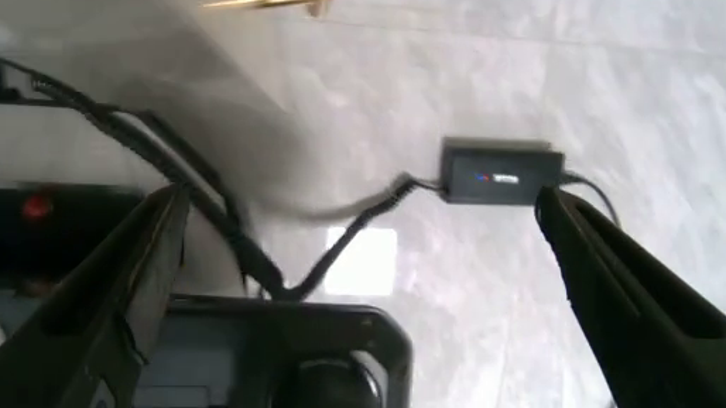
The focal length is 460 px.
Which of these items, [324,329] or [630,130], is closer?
[324,329]

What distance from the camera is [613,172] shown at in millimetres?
910

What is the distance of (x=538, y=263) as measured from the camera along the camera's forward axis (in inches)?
35.80

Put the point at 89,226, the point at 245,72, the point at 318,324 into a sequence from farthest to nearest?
1. the point at 245,72
2. the point at 89,226
3. the point at 318,324

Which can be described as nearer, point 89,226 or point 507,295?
point 89,226

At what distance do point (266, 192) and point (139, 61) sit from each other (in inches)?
11.93

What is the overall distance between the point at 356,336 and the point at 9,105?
47.2cm

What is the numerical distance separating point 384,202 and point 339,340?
488mm

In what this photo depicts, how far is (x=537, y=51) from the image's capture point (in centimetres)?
84.2

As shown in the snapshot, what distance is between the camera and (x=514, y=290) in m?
0.919

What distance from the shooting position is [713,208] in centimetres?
95.9

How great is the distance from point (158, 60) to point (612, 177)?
0.848 metres

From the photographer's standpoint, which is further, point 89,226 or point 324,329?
point 89,226

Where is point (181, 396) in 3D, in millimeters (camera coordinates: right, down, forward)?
(-153, 162, 375)

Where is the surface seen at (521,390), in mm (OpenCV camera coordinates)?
(333, 393, 989)

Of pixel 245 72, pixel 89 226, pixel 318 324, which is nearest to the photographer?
pixel 318 324

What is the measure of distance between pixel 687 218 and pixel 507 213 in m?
0.383

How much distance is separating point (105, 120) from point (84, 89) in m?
0.287

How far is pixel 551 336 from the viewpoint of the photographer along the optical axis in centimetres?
95.9

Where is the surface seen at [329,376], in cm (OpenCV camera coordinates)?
(-2.7, 13.9, 36.9)

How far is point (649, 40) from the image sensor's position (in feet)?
2.847

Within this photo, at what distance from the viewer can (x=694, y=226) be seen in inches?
37.95

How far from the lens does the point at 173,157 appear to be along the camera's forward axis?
0.546 metres
